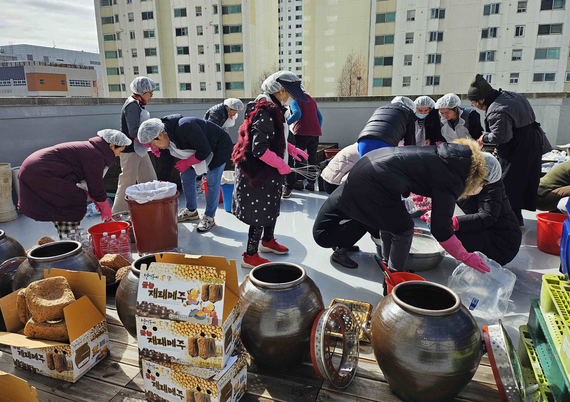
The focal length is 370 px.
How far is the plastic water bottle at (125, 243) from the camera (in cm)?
324.6
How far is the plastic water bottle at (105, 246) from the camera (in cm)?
310.9
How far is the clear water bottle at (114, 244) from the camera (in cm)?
312.5
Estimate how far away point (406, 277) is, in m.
2.250
